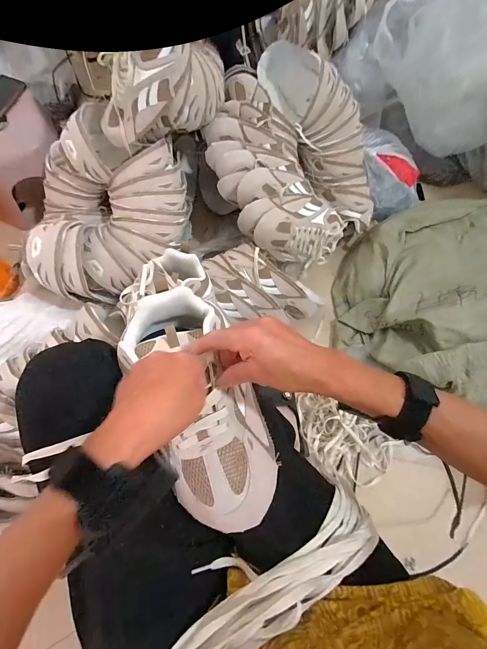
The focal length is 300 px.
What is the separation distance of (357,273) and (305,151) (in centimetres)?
32.5

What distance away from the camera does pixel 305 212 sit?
2.267ft

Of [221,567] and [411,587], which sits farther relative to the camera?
[221,567]

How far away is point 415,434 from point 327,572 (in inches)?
6.01

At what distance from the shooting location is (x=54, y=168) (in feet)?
2.210

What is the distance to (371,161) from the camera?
80.4 centimetres

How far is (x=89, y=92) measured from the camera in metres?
1.029

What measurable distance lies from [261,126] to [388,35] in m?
0.527

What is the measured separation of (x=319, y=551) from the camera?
0.289m

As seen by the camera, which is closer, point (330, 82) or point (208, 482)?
point (208, 482)

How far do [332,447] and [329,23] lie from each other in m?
1.111

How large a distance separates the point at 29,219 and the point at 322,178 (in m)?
0.823

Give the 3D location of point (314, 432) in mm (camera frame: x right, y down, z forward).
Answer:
(156, 238, 665)

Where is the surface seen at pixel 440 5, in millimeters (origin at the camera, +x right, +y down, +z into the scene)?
(470, -761, 722)

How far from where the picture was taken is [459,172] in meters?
0.866

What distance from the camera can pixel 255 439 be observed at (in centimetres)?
31.9

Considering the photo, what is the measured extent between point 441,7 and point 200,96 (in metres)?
0.645

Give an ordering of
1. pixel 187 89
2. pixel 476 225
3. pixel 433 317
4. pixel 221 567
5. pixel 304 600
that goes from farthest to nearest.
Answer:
pixel 476 225
pixel 433 317
pixel 187 89
pixel 221 567
pixel 304 600

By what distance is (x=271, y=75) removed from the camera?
0.766 meters

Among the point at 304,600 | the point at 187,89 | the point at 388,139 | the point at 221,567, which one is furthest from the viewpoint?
the point at 388,139

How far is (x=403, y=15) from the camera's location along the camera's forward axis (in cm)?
80.5

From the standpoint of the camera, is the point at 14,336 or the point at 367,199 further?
the point at 367,199

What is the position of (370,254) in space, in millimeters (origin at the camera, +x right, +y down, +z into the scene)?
(314, -173, 751)
